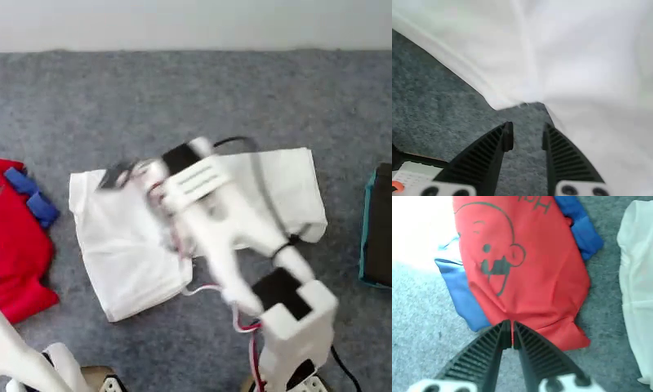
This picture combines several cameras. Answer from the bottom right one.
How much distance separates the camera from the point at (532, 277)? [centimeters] 22.1
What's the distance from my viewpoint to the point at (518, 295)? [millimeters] 216
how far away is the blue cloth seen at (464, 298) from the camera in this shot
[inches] 9.4
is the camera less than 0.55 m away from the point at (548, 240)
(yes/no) Yes
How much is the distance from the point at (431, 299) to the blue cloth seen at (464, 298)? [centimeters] 7.4
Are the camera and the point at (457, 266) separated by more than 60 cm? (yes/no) No
